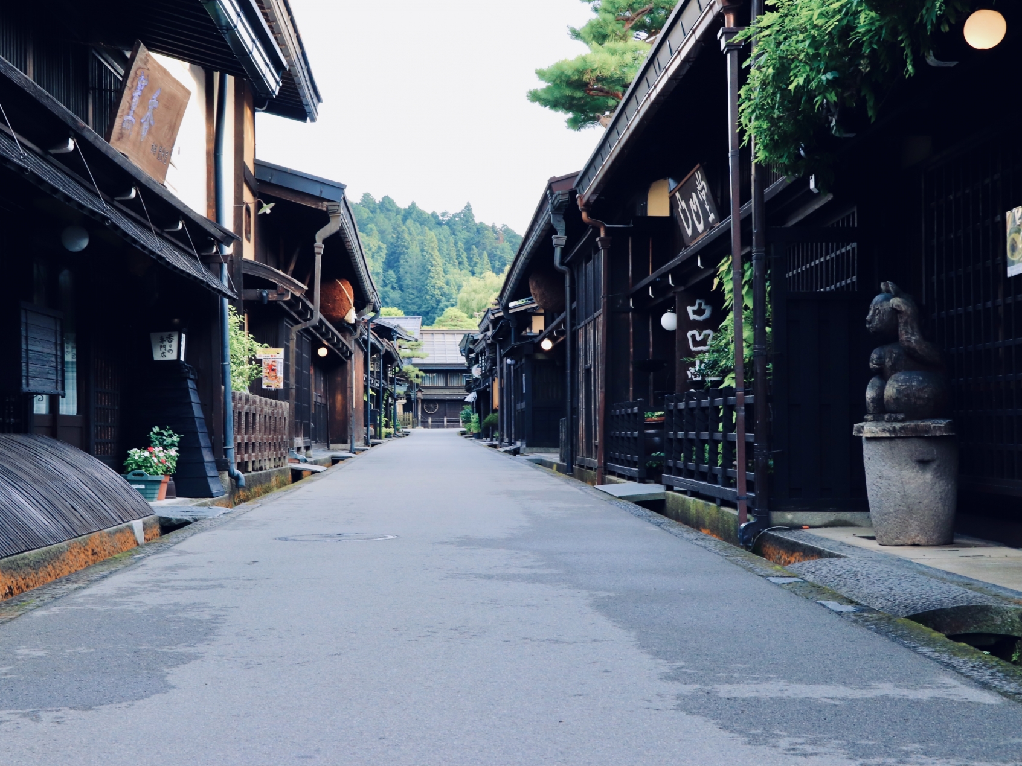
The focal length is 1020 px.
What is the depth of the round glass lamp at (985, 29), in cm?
648.0
